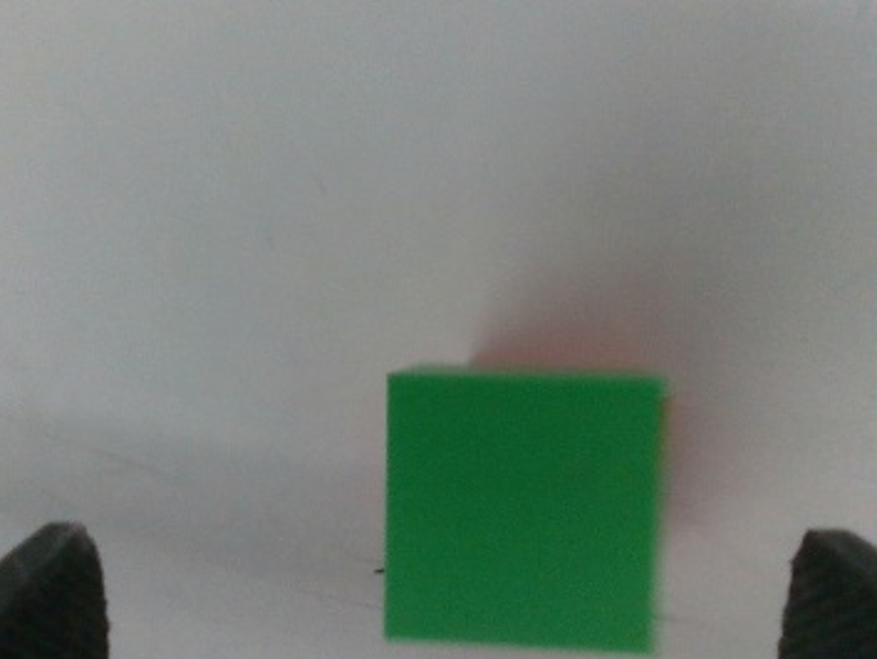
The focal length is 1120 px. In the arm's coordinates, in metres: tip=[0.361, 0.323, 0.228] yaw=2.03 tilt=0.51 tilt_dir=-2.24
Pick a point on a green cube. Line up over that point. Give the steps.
Green cube: at (523, 506)
Where the gripper would land: (539, 524)
Error right in the image ≈ -0.003 m
Error up in the image ≈ 0.004 m
Image right, in the arm's axes = (cos(yaw), sin(yaw)) = (cos(2.03), sin(2.03)) = (-0.443, 0.896)
Image up, in the arm's axes = (-sin(yaw), cos(yaw)) = (-0.896, -0.443)
Move = error right · image right + error up · image up = -0.003 · (-0.443, 0.896) + 0.004 · (-0.896, -0.443) = (-0.002, -0.004) m
Goal = tip + move = (0.361, 0.323) + (-0.002, -0.004) = (0.359, 0.319) m
Length of the move = √((-0.002)² + (-0.004)²) = 0.004 m
Lined up to begin with (within 0.02 m)? 0.004 < 0.02, so yes
